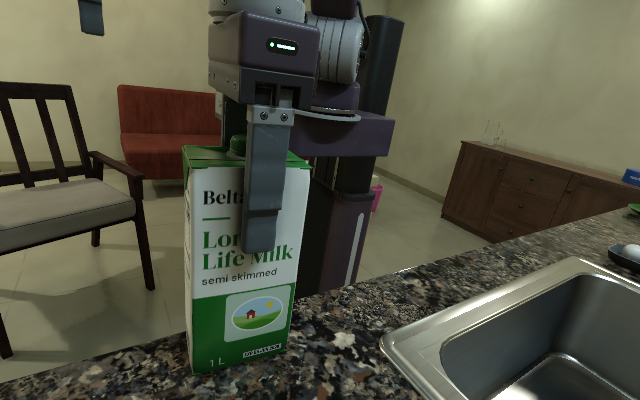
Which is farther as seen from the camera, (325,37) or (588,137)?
(588,137)

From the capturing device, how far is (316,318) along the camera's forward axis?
0.369 m

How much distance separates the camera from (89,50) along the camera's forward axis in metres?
2.797

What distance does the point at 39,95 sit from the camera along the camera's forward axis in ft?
5.038

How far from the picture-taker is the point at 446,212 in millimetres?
3196

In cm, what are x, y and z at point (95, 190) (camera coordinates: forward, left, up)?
(152.1, 106.9, 4.5)

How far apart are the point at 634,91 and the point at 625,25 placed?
484 mm

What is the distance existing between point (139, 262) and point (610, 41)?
11.871 ft

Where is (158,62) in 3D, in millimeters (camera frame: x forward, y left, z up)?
(3097, 1566, 1333)

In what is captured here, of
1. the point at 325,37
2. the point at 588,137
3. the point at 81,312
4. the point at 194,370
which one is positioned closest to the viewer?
the point at 194,370

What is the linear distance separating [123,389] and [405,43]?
444.8 cm

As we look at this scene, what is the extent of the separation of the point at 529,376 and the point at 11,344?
5.826ft

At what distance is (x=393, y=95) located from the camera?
4215mm

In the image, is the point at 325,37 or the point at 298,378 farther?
the point at 325,37

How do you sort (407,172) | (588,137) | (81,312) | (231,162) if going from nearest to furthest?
1. (231,162)
2. (81,312)
3. (588,137)
4. (407,172)

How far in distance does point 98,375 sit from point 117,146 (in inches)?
138.14

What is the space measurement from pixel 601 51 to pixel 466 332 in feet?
10.217

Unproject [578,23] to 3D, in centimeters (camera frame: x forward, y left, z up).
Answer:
(253.1, -204.9, 139.9)

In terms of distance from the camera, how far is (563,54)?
8.627 ft

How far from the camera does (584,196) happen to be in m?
2.253

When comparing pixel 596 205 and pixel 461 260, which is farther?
pixel 596 205

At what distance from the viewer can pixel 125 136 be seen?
280.9cm

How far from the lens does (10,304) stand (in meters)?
1.462
